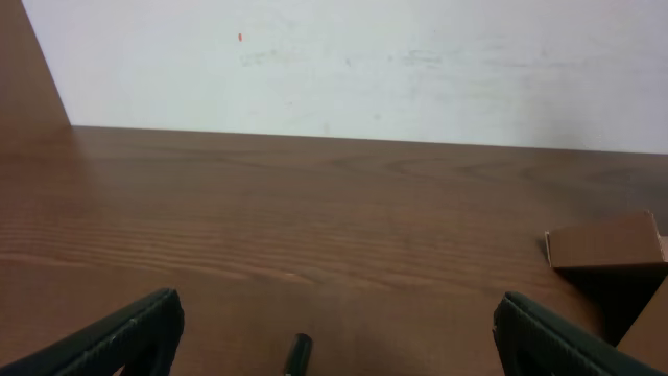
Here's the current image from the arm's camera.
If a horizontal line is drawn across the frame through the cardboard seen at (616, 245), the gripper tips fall below it.
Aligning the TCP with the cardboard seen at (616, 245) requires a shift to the right.
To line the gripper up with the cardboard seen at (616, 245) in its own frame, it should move 21.4 centimeters to the right and 8.0 centimeters down.
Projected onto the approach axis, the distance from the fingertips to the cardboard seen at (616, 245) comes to 14.1 centimeters.
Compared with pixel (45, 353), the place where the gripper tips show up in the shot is higher.
